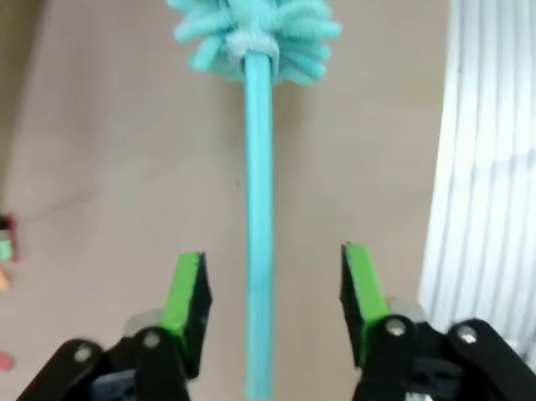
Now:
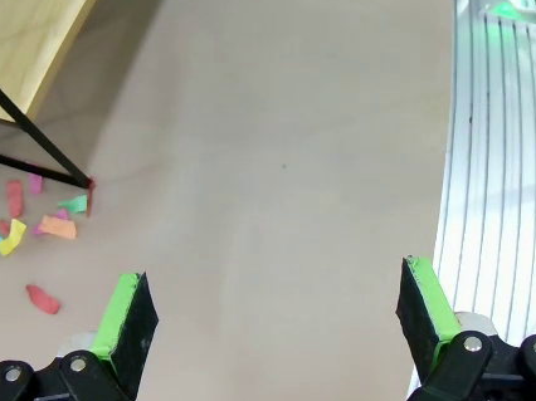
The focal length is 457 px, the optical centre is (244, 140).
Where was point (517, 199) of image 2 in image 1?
[510, 167]
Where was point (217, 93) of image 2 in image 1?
[145, 88]
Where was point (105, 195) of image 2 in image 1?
[29, 235]
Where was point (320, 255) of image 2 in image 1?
[289, 295]
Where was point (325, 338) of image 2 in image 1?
[299, 382]
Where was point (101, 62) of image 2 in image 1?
out of view
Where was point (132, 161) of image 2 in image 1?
[53, 190]
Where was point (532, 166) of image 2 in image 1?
[528, 126]
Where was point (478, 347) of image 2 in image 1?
on the gripper
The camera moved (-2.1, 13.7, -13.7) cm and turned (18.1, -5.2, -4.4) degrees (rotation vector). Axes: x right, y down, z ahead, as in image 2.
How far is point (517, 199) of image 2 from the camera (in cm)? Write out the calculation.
In image 1: (510, 167)
Lens distortion: too large to triangulate
Depth ≈ 60.0 cm
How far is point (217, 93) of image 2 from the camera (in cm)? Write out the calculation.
In image 1: (145, 88)
Lens distortion: small
With the camera's turn undone = (145, 88) rotated by (-18.1, 5.2, 4.4) degrees = (186, 228)
Shift in y = 228 - 93 = 135 px
Pixels from centre = 228 - 140 = 88 px
Depth = (focal length × move down - pixels from centre × move ahead) / shift = (457 × 13.7 - 88 × (-13.7)) / 135 = (6260.9 - (-1205.6)) / 135 = 7466.5 / 135 = 55.3 cm
